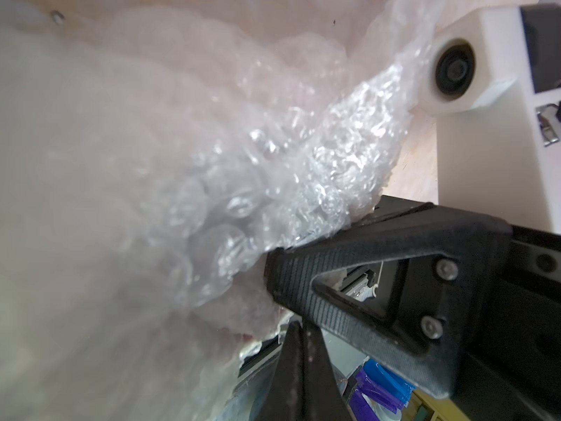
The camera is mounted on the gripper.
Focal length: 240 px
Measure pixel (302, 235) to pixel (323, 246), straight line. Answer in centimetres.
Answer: 0.8
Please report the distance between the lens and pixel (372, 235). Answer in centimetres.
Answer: 7.8
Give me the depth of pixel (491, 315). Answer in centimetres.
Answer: 8.1
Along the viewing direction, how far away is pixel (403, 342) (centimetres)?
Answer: 8.6
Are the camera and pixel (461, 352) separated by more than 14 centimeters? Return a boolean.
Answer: False
